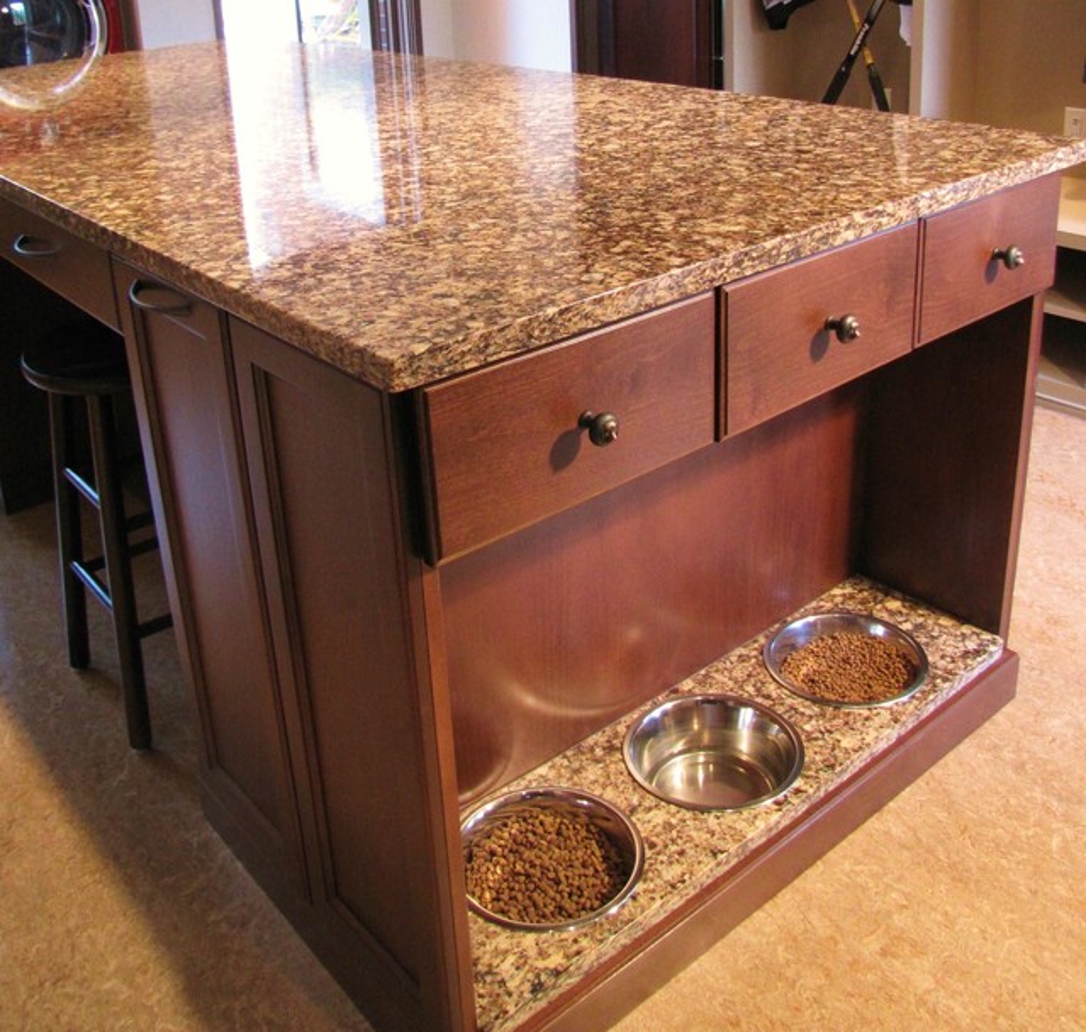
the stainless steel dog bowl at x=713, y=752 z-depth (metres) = 2.2
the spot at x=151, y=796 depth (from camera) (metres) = 2.2
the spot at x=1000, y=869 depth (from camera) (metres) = 2.0
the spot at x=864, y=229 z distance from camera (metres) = 1.8
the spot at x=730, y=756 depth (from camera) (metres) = 2.1
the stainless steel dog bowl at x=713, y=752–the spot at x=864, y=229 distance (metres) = 0.7
